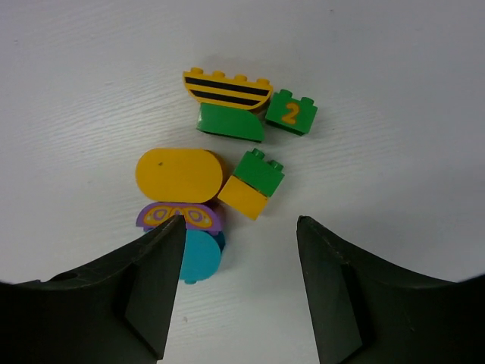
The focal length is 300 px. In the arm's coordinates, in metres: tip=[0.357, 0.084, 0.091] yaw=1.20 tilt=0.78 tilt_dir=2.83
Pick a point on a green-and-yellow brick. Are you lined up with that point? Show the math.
Green-and-yellow brick: at (251, 184)
Going straight down, the gripper lands at: (246, 204)
Error right in the picture ≈ 0.004 m
Error up in the picture ≈ 0.014 m
Picture right, in the arm's axes = (cos(yaw), sin(yaw)) = (cos(1.20), sin(1.20)) = (0.362, 0.932)
Picture up, in the arm's axes = (-sin(yaw), cos(yaw)) = (-0.932, 0.362)
Move = error right × picture right + error up × picture up = 0.004 × (0.362, 0.932) + 0.014 × (-0.932, 0.362) = (-0.012, 0.009) m
Target = tip + move = (0.357, 0.084) + (-0.012, 0.009) = (0.345, 0.093) m
Length of the move = √((-0.012)² + 0.009²) = 0.015 m
Lined up (within 0.02 m)? 0.015 < 0.02, so yes
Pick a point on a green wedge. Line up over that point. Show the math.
Green wedge: at (229, 123)
Going straight down, the gripper lands at: (246, 204)
Error right in the picture ≈ -0.011 m
Error up in the picture ≈ 0.055 m
Picture right, in the arm's axes = (cos(yaw), sin(yaw)) = (cos(1.20), sin(1.20)) = (0.362, 0.932)
Picture up, in the arm's axes = (-sin(yaw), cos(yaw)) = (-0.932, 0.362)
Move = error right × picture right + error up × picture up = -0.011 × (0.362, 0.932) + 0.055 × (-0.932, 0.362) = (-0.055, 0.010) m
Target = tip + move = (0.357, 0.084) + (-0.055, 0.010) = (0.302, 0.094) m
Length of the move = √((-0.055)² + 0.010²) = 0.056 m
Lined up already (within 0.02 m)? 0.056 ≥ 0.02, so no
